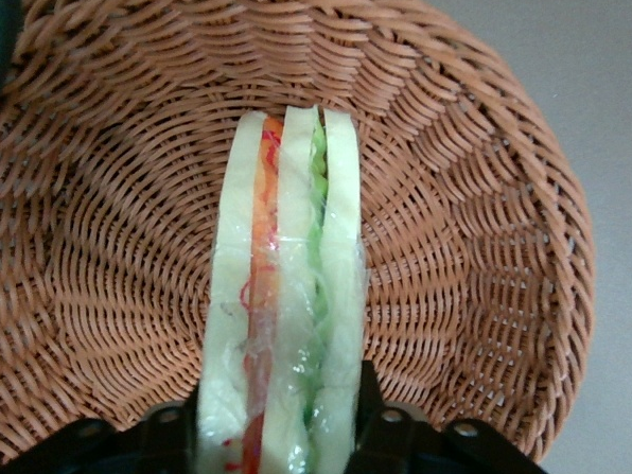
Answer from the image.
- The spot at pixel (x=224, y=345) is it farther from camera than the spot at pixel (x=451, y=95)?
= no
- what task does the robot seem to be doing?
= It looks like the gripper is picking a wrapped sandwich from a wicker basket or placing it there.
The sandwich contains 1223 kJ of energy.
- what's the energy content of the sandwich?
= The sandwich contains 1223 kJ.
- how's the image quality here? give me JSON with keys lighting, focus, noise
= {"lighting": "adequate, fairly even indoor light", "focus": "slightly soft but usable", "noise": "some visible"}
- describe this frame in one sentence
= A plastic-wrapped sandwich with white bread and orange-red and green fillings sits at a black gripper, over a round brown wicker basket on a grey surface.
